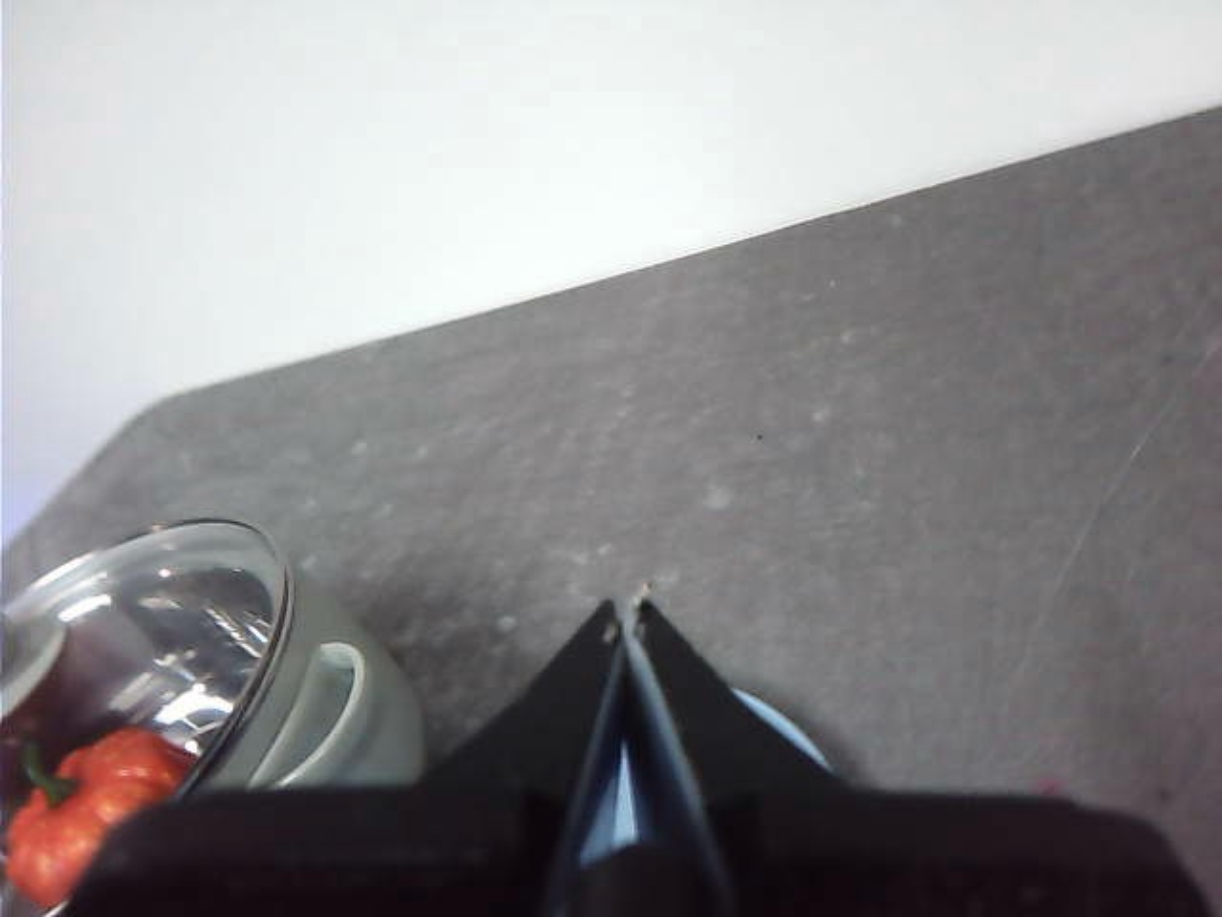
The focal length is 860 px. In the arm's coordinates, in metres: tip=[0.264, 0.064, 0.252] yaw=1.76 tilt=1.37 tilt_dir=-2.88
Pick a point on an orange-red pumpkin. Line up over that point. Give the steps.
Orange-red pumpkin: pixel (86, 812)
Going straight down, the gripper lands: below the image
Offset right in the image: about -0.287 m
Offset up in the image: about 0.119 m
Image right, in the arm's axes = (cos(yaw), sin(yaw)) = (cos(1.76), sin(1.76)) = (-0.188, 0.982)
Image up, in the arm's axes = (-sin(yaw), cos(yaw)) = (-0.982, -0.188)
Move = offset right * image right + offset up * image up = -0.287 * (-0.188, 0.982) + 0.119 * (-0.982, -0.188) = (-0.063, -0.304) m
Goal = tip + move = (0.264, 0.064) + (-0.063, -0.304) = (0.201, -0.240) m
Distance to move = sqrt((-0.063)^2 + (-0.304)^2) = 0.310 m
Lined up to begin with (within 0.02 m)? 0.310 >= 0.02, so no
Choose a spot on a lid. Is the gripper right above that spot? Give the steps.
Lid: pixel (144, 640)
Going straight down, the gripper lands: below the image
Offset right in the image: about -0.317 m
Offset up in the image: about 0.227 m
Image right, in the arm's axes = (cos(yaw), sin(yaw)) = (cos(1.76), sin(1.76)) = (-0.188, 0.982)
Image up, in the arm's axes = (-sin(yaw), cos(yaw)) = (-0.982, -0.188)
Move = offset right * image right + offset up * image up = -0.317 * (-0.188, 0.982) + 0.227 * (-0.982, -0.188) = (-0.163, -0.354) m
Goal = tip + move = (0.264, 0.064) + (-0.163, -0.354) = (0.101, -0.290) m
Distance to move = sqrt((-0.163)^2 + (-0.354)^2) = 0.390 m
Lined up (within 0.02 m)? 0.390 >= 0.02, so no
